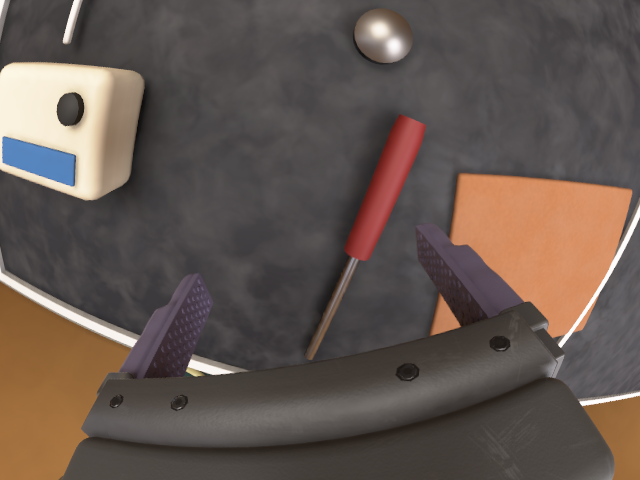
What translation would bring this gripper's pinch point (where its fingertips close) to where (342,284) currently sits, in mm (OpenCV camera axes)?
(28, 30, 143)

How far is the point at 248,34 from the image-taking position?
210 mm

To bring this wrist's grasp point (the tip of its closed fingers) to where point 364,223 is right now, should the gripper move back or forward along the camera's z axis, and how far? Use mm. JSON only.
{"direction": "forward", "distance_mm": 108}

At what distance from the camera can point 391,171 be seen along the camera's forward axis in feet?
0.779

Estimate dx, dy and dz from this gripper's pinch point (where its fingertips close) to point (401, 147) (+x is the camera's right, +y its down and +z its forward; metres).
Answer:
(0.070, -0.086, 0.076)

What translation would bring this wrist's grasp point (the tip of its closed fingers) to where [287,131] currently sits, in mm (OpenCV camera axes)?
(-22, -105, 95)

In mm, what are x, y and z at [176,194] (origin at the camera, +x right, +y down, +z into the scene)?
(-137, -43, 269)

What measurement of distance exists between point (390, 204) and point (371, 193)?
18 millimetres

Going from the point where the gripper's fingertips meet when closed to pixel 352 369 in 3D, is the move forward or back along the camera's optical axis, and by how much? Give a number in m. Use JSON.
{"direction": "back", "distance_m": 0.093}

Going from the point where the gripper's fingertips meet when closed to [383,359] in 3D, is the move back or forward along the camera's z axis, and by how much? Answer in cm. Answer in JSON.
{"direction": "back", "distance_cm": 9.2}

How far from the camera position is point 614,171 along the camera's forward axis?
255 millimetres

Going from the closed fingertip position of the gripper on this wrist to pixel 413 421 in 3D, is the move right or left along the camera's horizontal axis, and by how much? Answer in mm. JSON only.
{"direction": "right", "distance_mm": 23}

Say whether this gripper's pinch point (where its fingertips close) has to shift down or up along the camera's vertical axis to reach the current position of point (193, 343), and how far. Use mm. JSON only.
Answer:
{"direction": "down", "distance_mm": 33}

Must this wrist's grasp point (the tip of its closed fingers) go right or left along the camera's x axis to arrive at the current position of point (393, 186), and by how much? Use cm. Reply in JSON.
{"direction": "right", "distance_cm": 6.6}

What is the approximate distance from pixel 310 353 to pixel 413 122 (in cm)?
26.6

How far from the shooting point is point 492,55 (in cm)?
21.4

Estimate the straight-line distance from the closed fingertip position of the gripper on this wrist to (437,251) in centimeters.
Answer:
6.4

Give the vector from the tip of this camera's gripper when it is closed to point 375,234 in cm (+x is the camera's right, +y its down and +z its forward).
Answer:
(5.4, -1.8, 11.2)

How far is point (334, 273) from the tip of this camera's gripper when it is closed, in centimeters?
15.7
